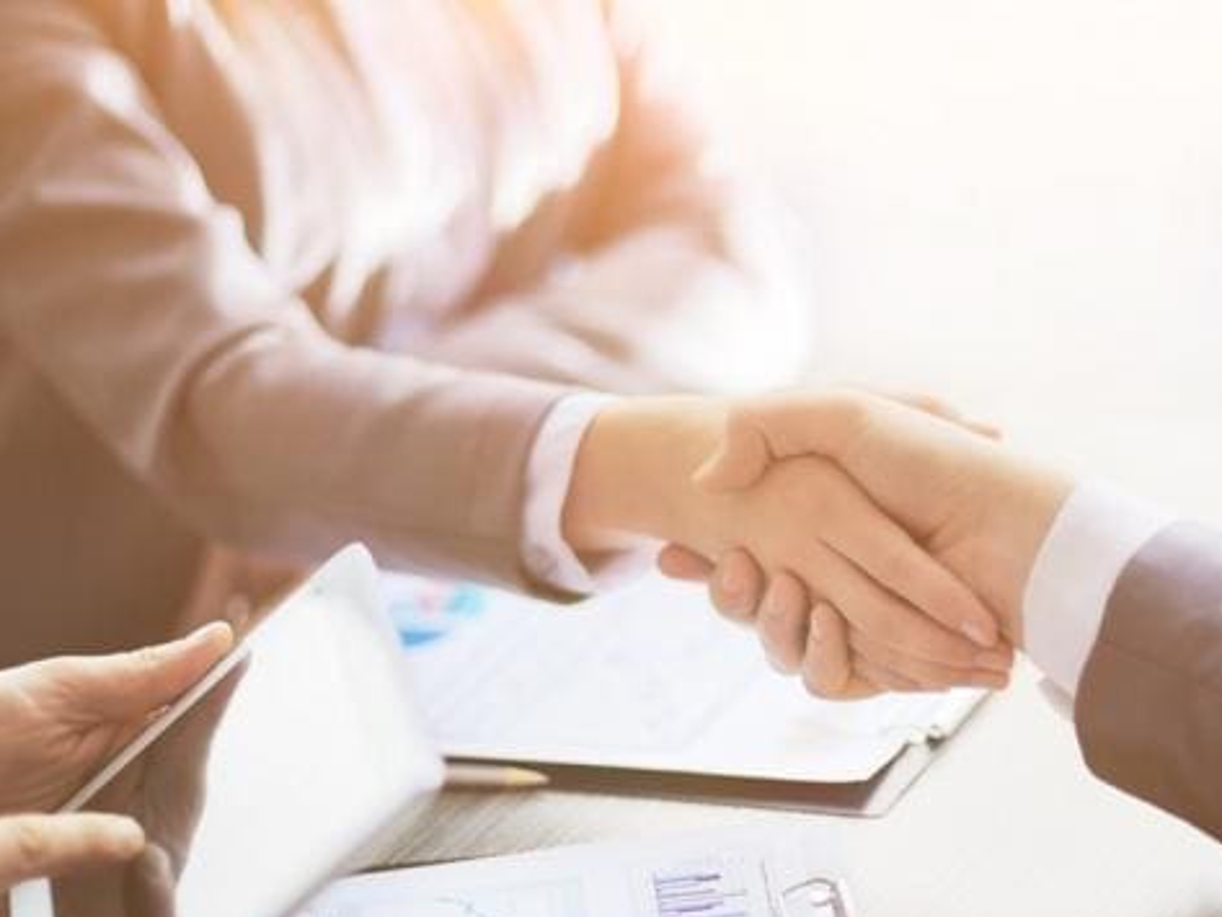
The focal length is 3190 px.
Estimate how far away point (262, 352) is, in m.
1.42
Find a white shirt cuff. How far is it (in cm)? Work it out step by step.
Position in the image: (1081, 579)
Opposite edges: (1050, 690), (1117, 492)
Apparent size = √((1117 − 1050)² + (690 − 492)²) = 209 px
Real size ≈ 7.8 cm
Distance from the camera = focal length × real size ÷ apparent size = 3190 × 7.8 ÷ 209 = 119.1 cm
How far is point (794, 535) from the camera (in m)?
1.30
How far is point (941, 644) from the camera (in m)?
1.25
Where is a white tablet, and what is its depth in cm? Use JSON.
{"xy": [223, 833], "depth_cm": 103.3}
